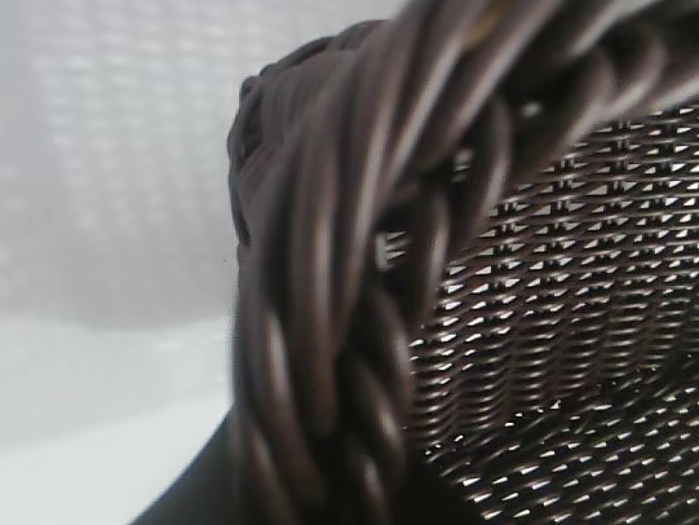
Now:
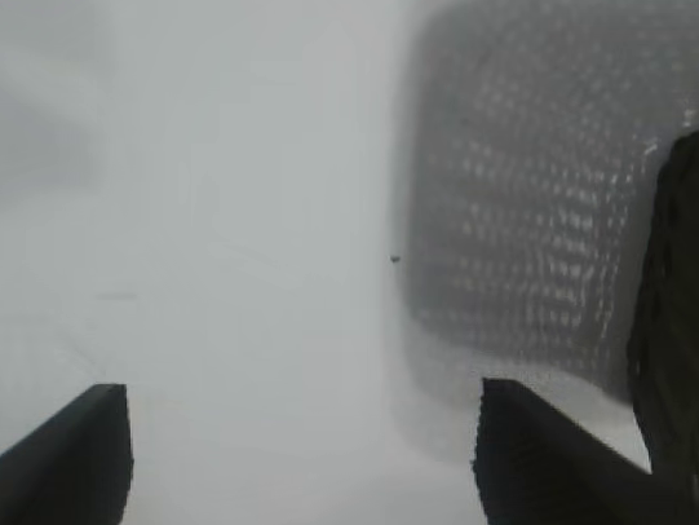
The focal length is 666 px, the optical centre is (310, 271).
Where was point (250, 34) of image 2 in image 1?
out of view
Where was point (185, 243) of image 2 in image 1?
out of view
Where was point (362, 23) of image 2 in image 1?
out of view
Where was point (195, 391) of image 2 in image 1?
out of view
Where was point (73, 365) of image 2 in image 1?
out of view
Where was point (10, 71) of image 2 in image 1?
out of view
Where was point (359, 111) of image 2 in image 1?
out of view
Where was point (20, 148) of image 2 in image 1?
out of view
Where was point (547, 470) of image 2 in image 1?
on the gripper
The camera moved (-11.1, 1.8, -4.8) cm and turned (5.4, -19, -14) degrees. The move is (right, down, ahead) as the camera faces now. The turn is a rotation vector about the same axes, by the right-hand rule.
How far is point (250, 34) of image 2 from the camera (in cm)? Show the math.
In image 1: out of view, so can't triangulate
Estimated depth ≈ 26.4 cm
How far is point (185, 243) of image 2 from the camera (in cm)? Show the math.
In image 1: out of view, so can't triangulate
Estimated depth ≈ 28.6 cm
